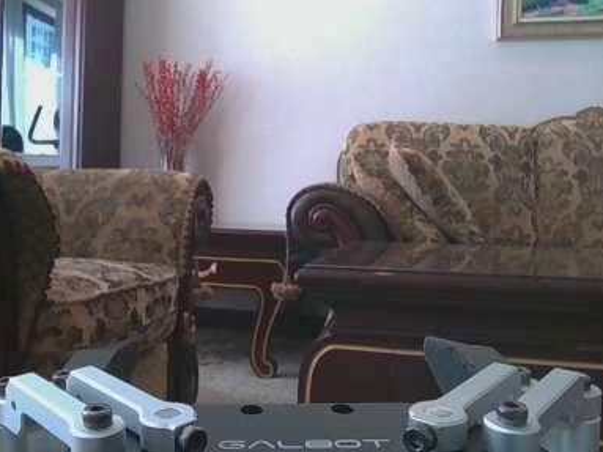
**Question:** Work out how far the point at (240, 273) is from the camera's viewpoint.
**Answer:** About 2.042 meters

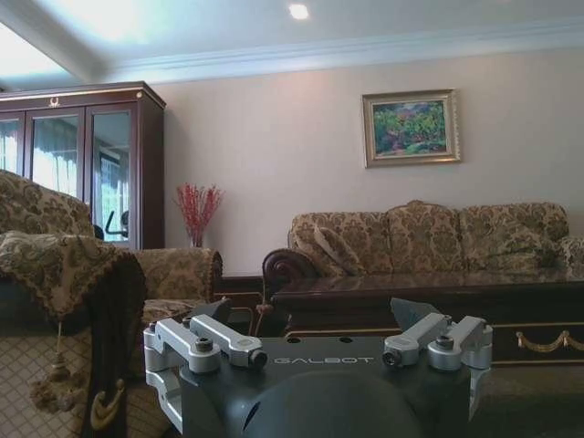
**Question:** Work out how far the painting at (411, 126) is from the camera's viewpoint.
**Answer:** About 2.932 meters

